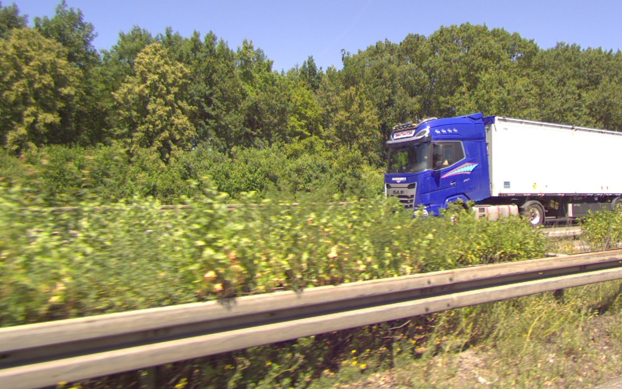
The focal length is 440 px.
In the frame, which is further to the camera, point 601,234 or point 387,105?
point 387,105

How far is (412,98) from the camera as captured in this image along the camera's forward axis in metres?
57.1

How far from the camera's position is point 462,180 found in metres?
14.6

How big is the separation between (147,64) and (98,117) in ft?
60.0

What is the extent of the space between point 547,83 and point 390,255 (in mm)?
52345

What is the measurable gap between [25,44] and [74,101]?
490cm

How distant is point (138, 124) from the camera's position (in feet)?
118

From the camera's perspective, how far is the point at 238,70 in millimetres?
42223

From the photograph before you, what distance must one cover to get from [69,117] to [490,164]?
42845 mm

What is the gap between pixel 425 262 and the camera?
3632 mm

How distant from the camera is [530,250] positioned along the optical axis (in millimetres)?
4586

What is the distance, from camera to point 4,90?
3067 centimetres

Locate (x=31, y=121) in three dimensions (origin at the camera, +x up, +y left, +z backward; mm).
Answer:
(4887, 19229, -32346)

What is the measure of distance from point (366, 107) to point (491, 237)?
43.1m

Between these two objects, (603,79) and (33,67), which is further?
(603,79)

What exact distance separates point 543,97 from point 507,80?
26.2ft

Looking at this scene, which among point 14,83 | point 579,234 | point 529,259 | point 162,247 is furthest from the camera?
point 14,83

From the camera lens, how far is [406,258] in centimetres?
346

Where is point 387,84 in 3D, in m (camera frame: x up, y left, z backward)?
(12.37, -9.05, -50.30)

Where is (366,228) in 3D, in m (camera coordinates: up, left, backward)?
(-0.25, -0.43, -3.38)

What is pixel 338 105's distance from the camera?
45650 millimetres

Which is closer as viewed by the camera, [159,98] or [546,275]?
[546,275]

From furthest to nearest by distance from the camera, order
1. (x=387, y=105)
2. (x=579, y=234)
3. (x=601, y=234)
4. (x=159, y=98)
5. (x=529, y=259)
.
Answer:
(x=387, y=105) > (x=159, y=98) > (x=579, y=234) > (x=601, y=234) > (x=529, y=259)
